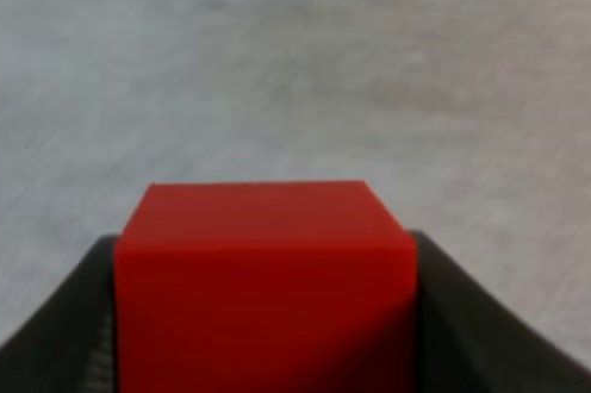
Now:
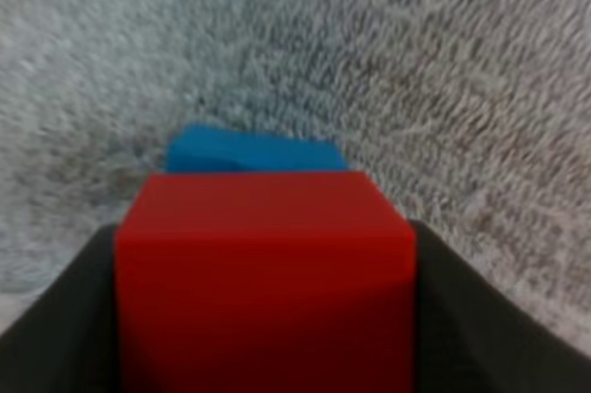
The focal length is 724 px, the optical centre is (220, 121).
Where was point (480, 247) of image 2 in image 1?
out of view
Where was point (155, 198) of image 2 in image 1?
moved
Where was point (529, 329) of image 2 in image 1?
on the gripper
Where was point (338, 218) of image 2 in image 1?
on the gripper
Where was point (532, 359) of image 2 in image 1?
on the gripper
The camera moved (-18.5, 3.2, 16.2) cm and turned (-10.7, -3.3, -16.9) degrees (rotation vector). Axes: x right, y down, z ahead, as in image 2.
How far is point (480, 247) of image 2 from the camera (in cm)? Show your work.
In image 1: out of view, so can't triangulate
Depth by eye ~ 19.2 cm
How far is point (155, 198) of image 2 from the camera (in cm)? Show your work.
In image 1: it moved, so can't triangulate
Depth by eye ~ 12.8 cm
